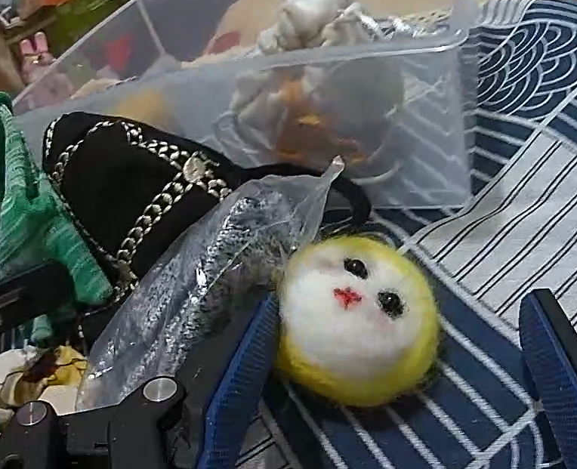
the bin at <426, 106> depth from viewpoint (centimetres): 13.7
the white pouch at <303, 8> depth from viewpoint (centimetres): 15.3
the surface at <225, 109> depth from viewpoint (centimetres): 16.5
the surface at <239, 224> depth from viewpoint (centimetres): 11.9
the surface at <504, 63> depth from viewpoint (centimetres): 21.5
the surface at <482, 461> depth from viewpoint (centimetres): 10.7
